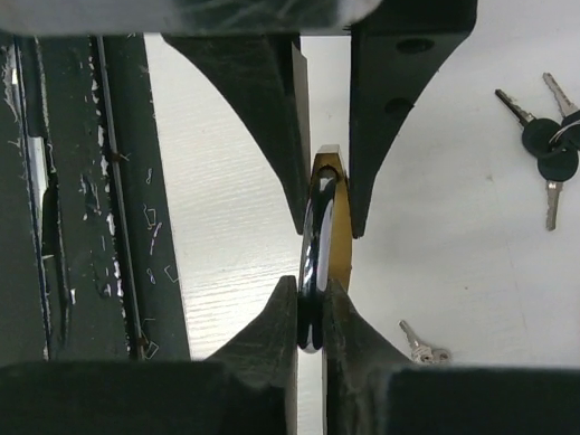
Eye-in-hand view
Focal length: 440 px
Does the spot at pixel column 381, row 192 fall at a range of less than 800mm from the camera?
yes

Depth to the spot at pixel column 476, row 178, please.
308mm

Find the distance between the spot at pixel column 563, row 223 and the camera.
296mm

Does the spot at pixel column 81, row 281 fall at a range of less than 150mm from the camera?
no

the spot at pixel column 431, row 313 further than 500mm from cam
no

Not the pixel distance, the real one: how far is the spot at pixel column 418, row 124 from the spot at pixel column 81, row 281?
277mm

